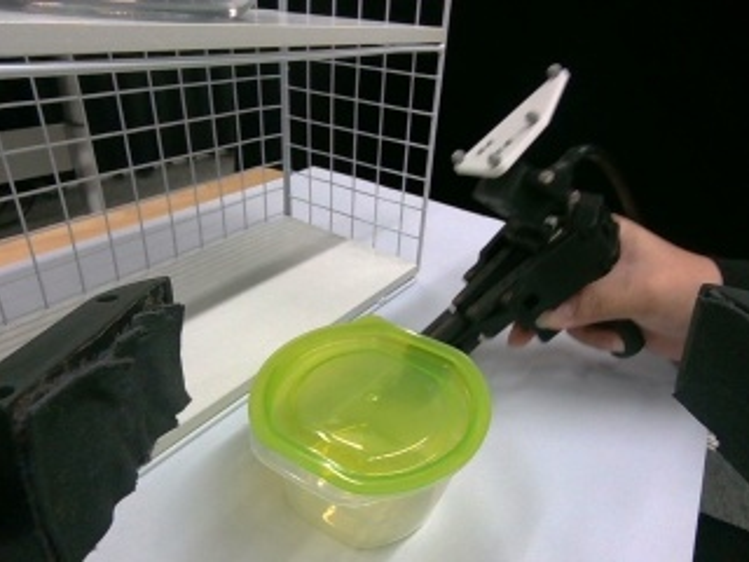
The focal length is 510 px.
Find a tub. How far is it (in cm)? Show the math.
Position in the image: (370, 406)
Edges: (295, 505), (424, 338)
Size in pixels = sqrt((424 - 295)^2 + (505 - 338)^2) = 211 px
Actual size: about 10.0 cm
Distance from the camera = focal length * actual size / size in pixels = 510 * 10.0 / 211 = 24.2 cm
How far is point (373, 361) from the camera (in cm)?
25.6
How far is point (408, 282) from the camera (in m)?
0.437
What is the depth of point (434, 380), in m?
0.246
